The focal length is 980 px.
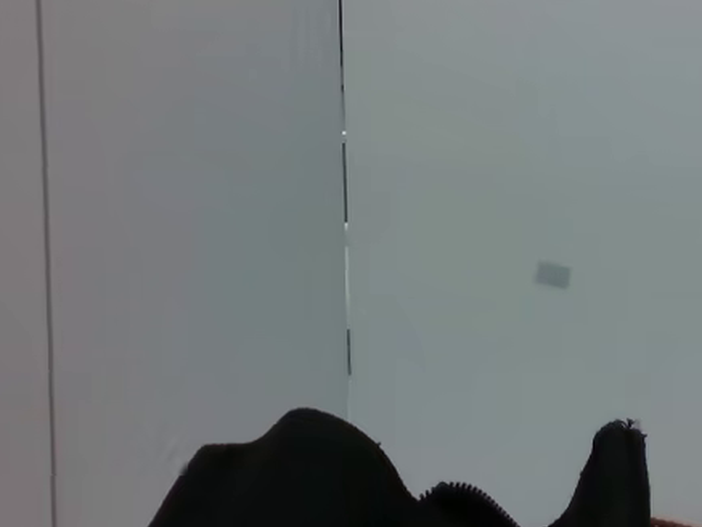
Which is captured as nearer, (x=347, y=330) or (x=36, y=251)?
(x=36, y=251)

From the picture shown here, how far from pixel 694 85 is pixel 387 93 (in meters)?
0.281

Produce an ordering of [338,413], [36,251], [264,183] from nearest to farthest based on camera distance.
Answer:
[36,251]
[264,183]
[338,413]

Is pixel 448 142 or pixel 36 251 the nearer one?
pixel 36 251

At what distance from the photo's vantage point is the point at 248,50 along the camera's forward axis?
0.799m

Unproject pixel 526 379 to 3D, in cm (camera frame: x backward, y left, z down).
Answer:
(-90.4, -16.2, 10.8)

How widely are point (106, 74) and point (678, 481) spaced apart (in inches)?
23.08

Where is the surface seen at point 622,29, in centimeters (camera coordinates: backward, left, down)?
(-86.3, -24.1, -20.8)

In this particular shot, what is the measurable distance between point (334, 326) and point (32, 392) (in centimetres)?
40.5

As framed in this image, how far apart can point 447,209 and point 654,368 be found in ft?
0.778

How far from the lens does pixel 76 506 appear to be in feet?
2.004

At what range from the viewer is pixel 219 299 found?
75.7 cm

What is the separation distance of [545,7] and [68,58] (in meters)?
0.461

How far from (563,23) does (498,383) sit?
0.336m

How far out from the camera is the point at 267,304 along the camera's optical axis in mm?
826

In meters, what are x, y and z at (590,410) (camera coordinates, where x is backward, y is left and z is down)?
(-0.884, -0.217, 0.133)

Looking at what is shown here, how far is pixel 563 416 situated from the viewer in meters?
0.893

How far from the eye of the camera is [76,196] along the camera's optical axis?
1.998 ft

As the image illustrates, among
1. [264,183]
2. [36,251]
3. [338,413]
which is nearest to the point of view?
[36,251]

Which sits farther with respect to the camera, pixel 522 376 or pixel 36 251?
pixel 522 376

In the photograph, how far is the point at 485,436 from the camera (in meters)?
0.919

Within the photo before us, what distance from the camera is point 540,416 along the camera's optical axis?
0.900m

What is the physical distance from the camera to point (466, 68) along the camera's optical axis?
0.914m
